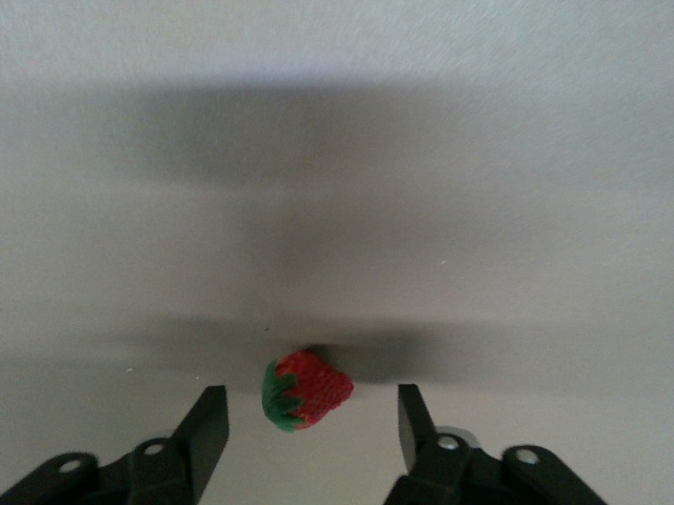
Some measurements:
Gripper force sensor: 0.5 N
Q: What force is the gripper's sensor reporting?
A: The gripper's force sensor reports 0.5 N.
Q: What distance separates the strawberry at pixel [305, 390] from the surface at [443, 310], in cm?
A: 6.2 cm.
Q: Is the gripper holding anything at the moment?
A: No, its fingers are open and there's a gap between them and the strawberry.
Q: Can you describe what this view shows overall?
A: A red strawberry with a green leafy top lies on a plain, pale surface. Two black gripper fingers reach in from the bottom edge, one on each side of it. Soft, blurry shadows stretch across the surface.
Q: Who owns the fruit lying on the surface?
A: The photo doesn't show who owns it, so I can't tell.
